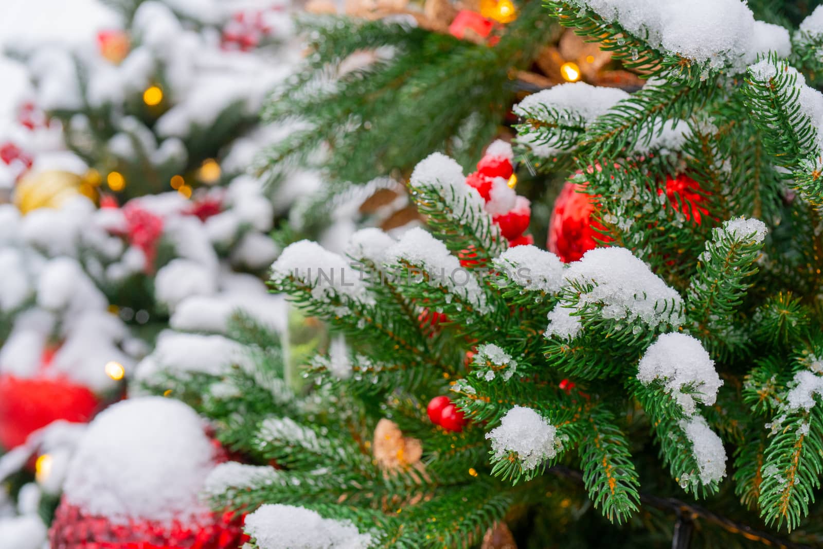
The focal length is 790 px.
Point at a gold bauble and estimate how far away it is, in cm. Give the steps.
Position in the image: (49, 189)
Edges: (14, 195), (92, 185)
Span in the image = √((92 − 14)² + (195 − 185)²) = 79 px
Physical span ≈ 7.5 cm
Depth = focal length × physical span ÷ span in the image = 790 × 7.5 ÷ 79 = 75.0 cm
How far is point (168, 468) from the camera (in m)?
0.358
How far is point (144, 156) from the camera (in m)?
0.763
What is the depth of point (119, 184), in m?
0.784
